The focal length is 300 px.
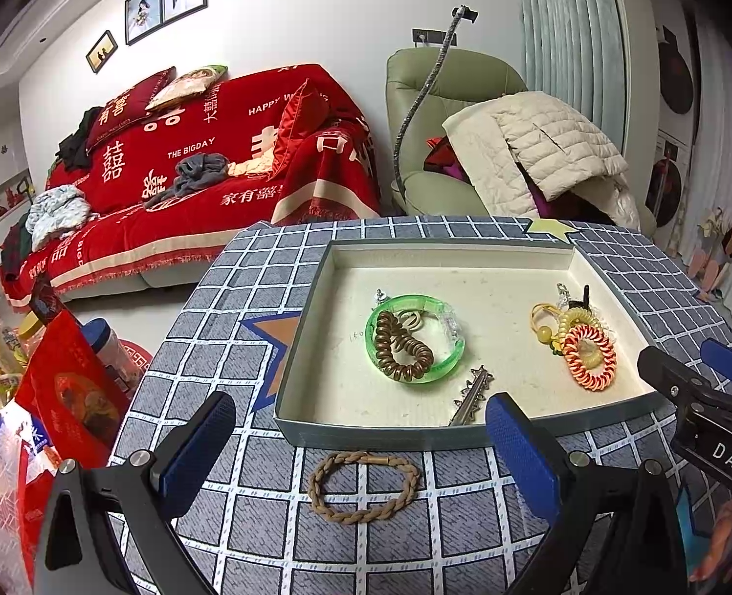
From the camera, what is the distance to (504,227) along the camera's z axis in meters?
0.40

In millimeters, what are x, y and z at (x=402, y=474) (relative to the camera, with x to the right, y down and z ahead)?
(21, 102, 152)

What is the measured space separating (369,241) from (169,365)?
0.23 metres

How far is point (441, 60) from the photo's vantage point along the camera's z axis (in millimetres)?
604

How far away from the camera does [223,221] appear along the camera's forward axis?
0.93 meters

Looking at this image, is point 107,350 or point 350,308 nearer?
point 350,308

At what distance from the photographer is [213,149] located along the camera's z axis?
127.5 cm

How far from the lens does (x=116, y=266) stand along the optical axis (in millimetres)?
971

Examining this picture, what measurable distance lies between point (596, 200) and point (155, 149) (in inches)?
78.21

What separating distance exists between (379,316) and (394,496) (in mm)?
122

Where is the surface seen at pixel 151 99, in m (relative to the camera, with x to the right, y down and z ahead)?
(-1.200, -1.135, 1.100)

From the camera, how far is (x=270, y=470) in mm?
156

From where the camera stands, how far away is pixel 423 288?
0.954 ft

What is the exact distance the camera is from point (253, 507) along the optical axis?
0.444ft

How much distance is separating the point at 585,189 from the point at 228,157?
1.48 metres

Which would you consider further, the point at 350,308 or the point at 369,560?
the point at 350,308

